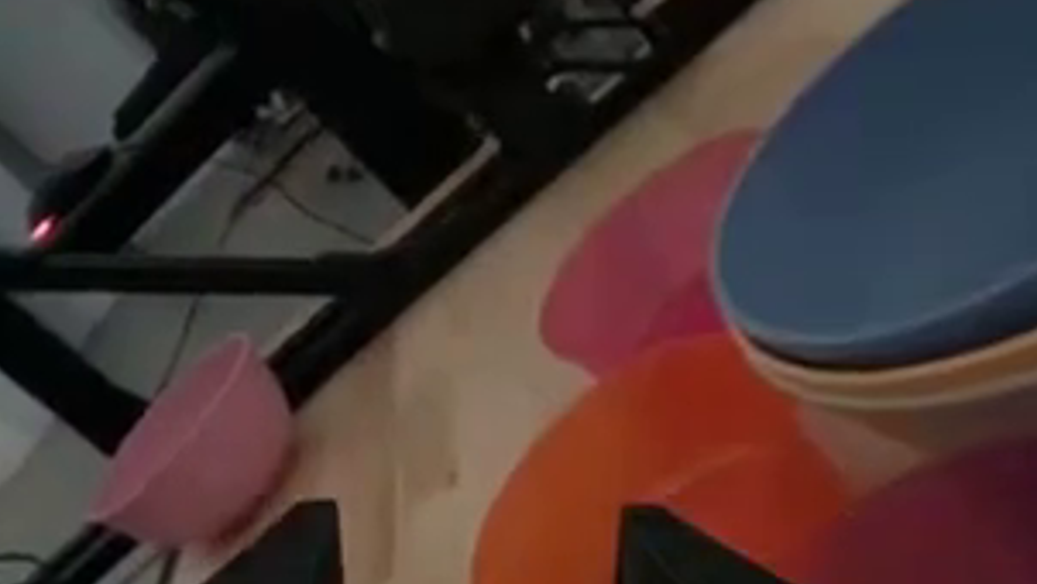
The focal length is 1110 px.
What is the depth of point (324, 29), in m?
1.067
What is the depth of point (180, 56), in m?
1.112
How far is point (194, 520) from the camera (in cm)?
68.2
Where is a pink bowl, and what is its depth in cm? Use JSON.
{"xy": [207, 448], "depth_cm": 66.3}
